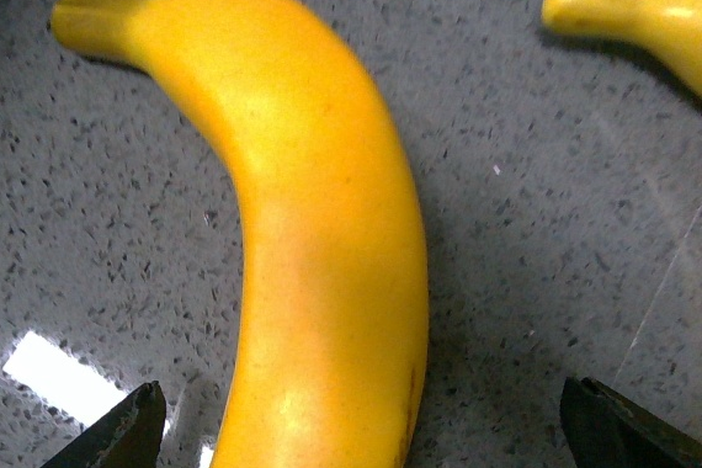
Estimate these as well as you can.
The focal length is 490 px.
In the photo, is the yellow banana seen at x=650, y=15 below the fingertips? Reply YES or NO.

NO

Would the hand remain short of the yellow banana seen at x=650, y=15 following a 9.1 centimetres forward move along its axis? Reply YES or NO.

NO

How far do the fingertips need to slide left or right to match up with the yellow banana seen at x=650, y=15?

right: 7.8 centimetres

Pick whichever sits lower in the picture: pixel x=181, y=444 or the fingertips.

pixel x=181, y=444

